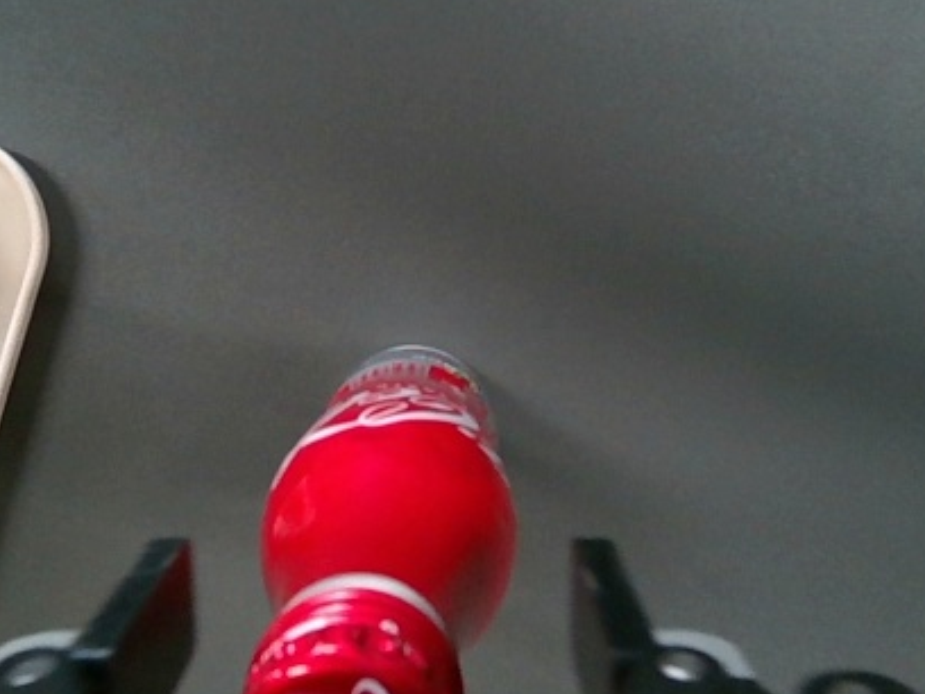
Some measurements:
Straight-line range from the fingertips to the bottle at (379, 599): 0.045 meters.
